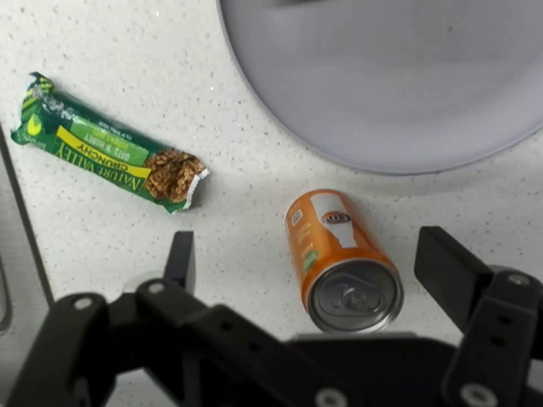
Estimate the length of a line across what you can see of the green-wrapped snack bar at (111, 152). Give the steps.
Actual span ≈ 13.1 cm
Edges: (22, 105), (192, 195)
Span in the image = sqrt((192 - 22)^2 + (195 - 105)^2) = 192 px
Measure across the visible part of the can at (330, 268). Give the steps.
Actual span ≈ 5.3 cm
Edges: (300, 288), (374, 241)
Span in the image = sqrt((374 - 300)^2 + (288 - 241)^2) = 88 px
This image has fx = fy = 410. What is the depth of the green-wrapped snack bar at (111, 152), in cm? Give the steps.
Distance = focal length * actual span / span in the image = 410 * 13.1 / 192 = 28.0 cm
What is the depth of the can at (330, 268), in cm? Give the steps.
Distance = focal length * actual span / span in the image = 410 * 5.3 / 88 = 24.7 cm
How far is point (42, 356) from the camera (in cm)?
9.0
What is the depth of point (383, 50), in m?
0.273
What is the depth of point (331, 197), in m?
0.297
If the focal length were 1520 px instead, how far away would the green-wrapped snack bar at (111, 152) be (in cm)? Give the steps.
Distance = focal length * actual span / span in the image = 1520 * 13.1 / 192 = 103.7 cm
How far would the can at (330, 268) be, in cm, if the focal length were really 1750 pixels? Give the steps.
Distance = focal length * actual span / span in the image = 1750 * 5.3 / 88 = 105.4 cm
